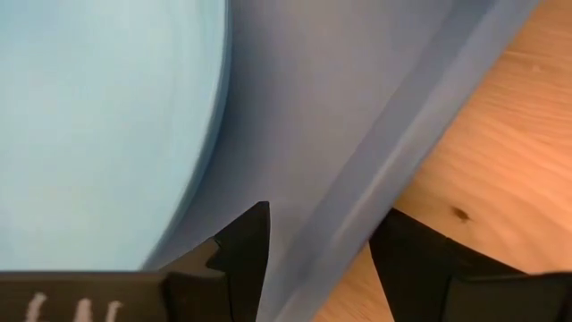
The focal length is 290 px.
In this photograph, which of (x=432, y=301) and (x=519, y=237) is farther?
(x=519, y=237)

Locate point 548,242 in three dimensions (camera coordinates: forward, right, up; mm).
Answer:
(96, 87, -27)

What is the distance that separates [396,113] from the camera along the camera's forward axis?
110 millimetres

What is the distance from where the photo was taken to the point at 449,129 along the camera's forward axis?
4.22 inches

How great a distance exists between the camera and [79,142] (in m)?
0.16

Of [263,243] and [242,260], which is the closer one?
[242,260]

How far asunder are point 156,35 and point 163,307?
0.488ft

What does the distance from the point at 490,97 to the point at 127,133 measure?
0.17 meters

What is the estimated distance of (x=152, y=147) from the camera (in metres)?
0.14

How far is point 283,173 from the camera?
12.5 centimetres

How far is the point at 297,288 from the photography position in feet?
0.37

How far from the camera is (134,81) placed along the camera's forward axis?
0.15 m

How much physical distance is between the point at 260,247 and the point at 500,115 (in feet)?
0.31

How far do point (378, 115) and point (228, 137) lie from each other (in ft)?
0.22

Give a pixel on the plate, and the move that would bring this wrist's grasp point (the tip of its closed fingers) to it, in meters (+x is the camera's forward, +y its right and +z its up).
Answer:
[98,116], offset (0.050, -0.115, 0.044)

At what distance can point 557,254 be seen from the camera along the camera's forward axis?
9.5cm

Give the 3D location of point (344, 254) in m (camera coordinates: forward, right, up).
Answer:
(0.108, 0.022, -0.035)

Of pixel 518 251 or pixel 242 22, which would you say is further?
pixel 242 22
